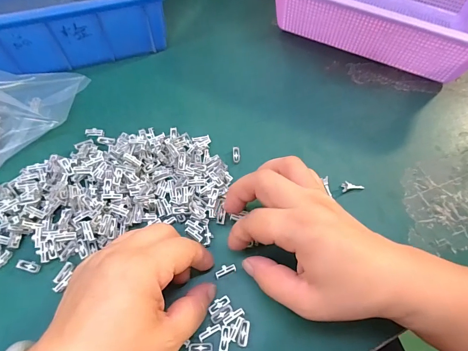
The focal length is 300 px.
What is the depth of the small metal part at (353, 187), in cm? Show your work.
Edges: (341, 190), (364, 187)
Real size ~ 2.1 cm
Apparent size = sqrt((364 - 341)**2 + (190 - 187)**2) = 23 px
Depth = focal length * real size / apparent size = 300 * 2.1 / 23 = 27.4 cm
